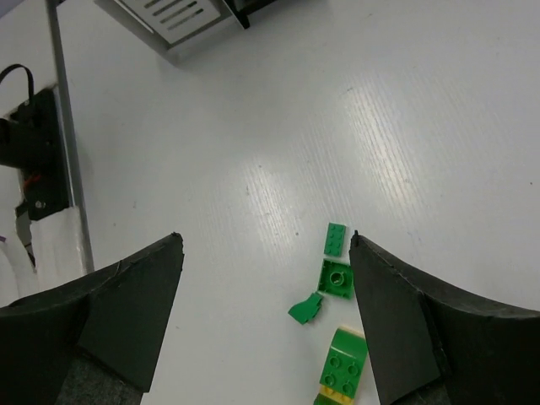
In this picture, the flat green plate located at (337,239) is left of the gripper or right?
The answer is right.
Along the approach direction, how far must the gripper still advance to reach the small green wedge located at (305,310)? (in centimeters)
Roughly 4.2 centimeters ahead of the tips.
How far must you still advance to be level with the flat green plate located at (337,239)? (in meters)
0.099 meters along the approach axis.
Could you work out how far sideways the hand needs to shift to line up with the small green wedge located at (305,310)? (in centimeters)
Approximately 3.3 centimeters right.
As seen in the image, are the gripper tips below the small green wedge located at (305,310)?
No.
